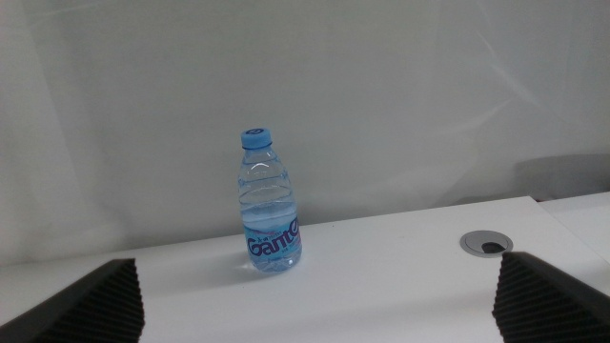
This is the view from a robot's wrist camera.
> Which horizontal direction in the camera image points from the round grey grommet toward the bottle @ (268, 204): left or right?
left
> If we want the round grey grommet and the bottle @ (268, 204) less likely to touch, which way should the bottle @ (268, 204) be nudged sideways in the picture, right or left?
left
